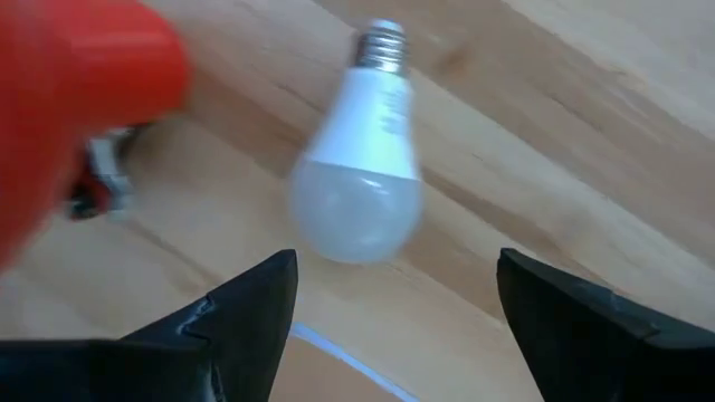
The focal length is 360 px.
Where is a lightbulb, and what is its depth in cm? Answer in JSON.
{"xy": [360, 173], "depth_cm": 14.5}
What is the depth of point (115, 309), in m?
0.26
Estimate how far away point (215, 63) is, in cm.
19.3
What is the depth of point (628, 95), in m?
0.17
